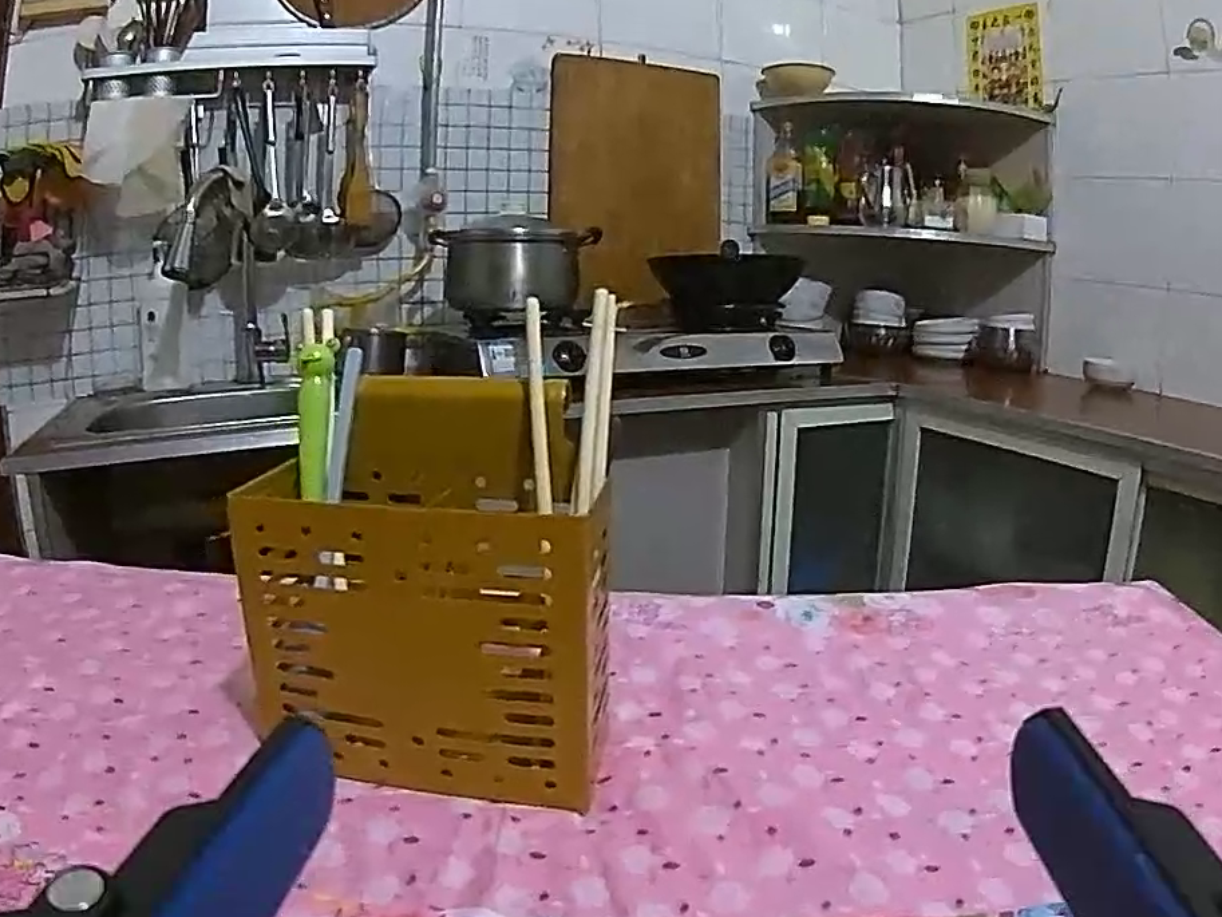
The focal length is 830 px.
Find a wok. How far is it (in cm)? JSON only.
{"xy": [727, 273], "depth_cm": 151.4}
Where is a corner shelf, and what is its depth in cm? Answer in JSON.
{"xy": [908, 173], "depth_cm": 177.7}
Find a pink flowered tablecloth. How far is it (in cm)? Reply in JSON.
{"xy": [867, 735], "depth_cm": 37.8}
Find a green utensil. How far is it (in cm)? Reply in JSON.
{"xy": [315, 414], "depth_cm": 35.3}
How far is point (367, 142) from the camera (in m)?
1.45
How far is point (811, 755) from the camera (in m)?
0.36
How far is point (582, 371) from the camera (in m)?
1.27
